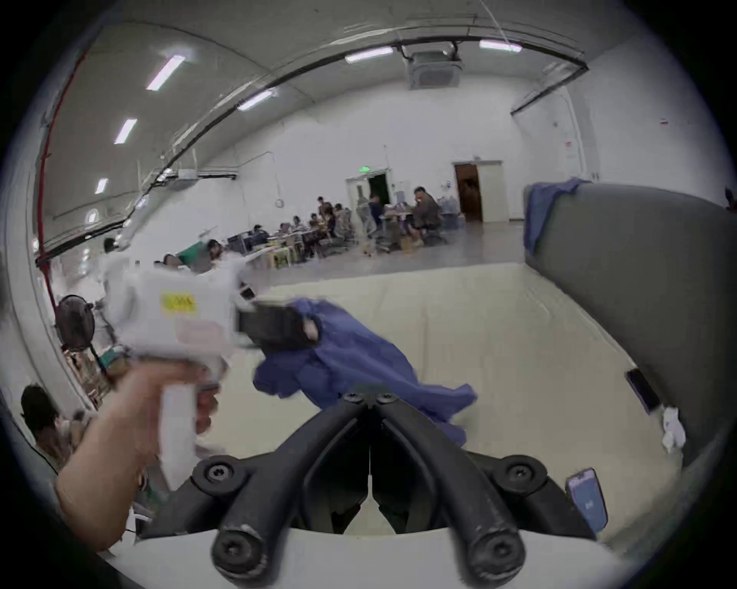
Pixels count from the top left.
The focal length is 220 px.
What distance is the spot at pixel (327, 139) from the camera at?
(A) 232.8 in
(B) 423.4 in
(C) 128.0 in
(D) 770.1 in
(A)
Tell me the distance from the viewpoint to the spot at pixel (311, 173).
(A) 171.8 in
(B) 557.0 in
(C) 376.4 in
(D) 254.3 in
(D)
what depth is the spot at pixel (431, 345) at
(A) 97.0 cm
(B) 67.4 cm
(B)
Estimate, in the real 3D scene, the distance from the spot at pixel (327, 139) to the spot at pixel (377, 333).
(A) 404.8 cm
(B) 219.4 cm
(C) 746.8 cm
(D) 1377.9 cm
(C)
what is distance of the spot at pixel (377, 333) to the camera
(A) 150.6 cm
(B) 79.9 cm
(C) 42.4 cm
(B)
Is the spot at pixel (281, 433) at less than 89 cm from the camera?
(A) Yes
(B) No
(A)
